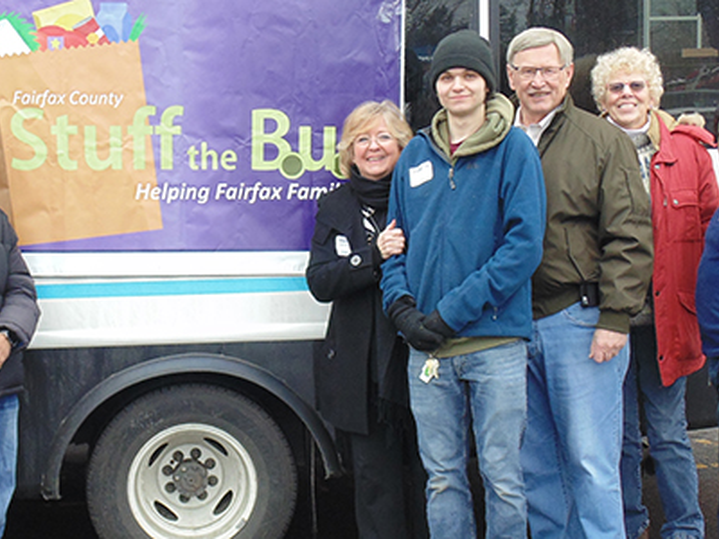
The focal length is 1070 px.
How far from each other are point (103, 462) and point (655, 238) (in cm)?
204

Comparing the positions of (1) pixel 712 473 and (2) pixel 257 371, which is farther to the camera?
(1) pixel 712 473

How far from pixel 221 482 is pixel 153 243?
3.02 ft

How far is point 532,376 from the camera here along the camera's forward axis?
134 inches

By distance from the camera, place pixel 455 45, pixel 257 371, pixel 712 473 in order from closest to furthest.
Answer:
1. pixel 455 45
2. pixel 257 371
3. pixel 712 473

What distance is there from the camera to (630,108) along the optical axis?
372 centimetres

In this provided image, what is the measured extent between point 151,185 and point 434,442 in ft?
4.23

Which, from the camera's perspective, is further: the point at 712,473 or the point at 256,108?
the point at 712,473

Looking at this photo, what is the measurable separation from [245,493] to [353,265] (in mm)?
1021

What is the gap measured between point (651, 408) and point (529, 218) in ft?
3.81

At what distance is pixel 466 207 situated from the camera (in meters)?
3.17

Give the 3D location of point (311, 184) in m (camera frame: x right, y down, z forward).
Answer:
(-0.17, -0.30, 3.77)

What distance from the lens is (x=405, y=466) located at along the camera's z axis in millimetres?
3861

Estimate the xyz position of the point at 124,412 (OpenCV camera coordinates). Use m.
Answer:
(-0.83, 0.50, 3.72)

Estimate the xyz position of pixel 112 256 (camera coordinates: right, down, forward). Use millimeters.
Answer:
(-856, -47, 3654)

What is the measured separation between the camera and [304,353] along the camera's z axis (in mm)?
3795

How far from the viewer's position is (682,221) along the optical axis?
145 inches

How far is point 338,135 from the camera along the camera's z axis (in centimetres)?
377

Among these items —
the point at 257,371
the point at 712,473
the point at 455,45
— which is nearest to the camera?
the point at 455,45

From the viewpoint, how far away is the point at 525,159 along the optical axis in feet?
10.3

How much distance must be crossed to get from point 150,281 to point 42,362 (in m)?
0.47

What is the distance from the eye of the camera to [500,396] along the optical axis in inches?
127

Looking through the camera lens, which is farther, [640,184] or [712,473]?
[712,473]
